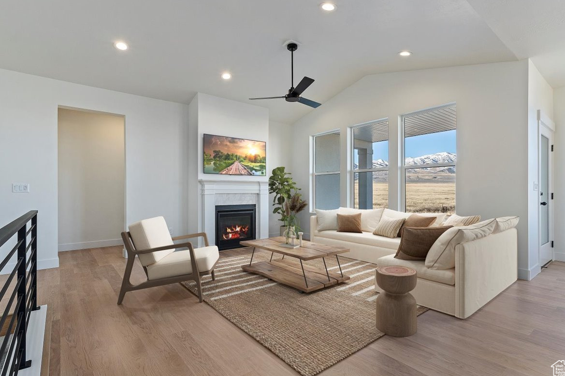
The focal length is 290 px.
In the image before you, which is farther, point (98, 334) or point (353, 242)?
point (353, 242)

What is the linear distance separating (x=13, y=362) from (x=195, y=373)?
1.00m

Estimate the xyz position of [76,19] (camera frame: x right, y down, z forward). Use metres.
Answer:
(-2.37, -1.94, 3.38)

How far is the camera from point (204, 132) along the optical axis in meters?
5.59

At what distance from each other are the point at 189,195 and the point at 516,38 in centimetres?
551

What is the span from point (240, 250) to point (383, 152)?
3.30 meters

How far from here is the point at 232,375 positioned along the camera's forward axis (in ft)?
6.09

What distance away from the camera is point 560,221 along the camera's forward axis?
15.4ft

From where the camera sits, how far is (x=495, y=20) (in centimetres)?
304

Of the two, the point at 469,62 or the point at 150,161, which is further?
the point at 150,161

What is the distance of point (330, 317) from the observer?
264cm

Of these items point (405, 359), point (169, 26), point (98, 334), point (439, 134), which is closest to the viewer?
point (405, 359)

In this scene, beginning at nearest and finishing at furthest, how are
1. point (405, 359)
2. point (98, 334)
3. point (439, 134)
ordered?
point (405, 359), point (98, 334), point (439, 134)

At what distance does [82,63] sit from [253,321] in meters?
4.34

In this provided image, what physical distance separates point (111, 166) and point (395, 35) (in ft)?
18.7

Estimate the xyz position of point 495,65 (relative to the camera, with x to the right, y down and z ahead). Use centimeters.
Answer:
(295, -170, 409)

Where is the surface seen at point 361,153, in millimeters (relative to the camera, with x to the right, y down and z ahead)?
(1604, -698, 5997)

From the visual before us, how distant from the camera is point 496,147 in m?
4.07

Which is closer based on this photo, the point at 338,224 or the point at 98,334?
the point at 98,334

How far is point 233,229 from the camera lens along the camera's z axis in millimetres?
5922

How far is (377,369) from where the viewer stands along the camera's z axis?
190 centimetres

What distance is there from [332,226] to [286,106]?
9.35 feet

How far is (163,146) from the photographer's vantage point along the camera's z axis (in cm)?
574
